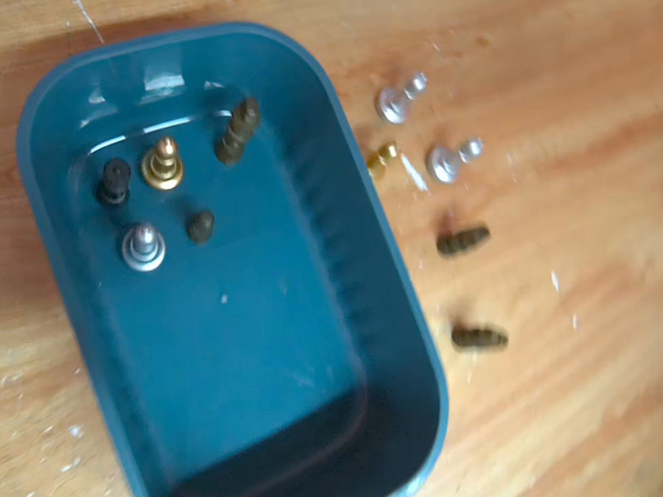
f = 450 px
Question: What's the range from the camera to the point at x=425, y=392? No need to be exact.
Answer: 257 mm, roughly.

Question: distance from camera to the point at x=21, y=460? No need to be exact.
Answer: 206 mm, roughly.

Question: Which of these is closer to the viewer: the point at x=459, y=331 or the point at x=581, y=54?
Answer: The point at x=459, y=331 is nearer.

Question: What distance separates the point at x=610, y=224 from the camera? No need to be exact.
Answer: It's 436 mm away.

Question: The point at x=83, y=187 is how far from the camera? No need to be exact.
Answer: Roughly 246 mm from the viewpoint.

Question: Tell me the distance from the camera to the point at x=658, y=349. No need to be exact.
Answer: Its depth is about 429 mm.

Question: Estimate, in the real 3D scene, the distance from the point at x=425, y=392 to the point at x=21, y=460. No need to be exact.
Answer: Close to 220 mm.

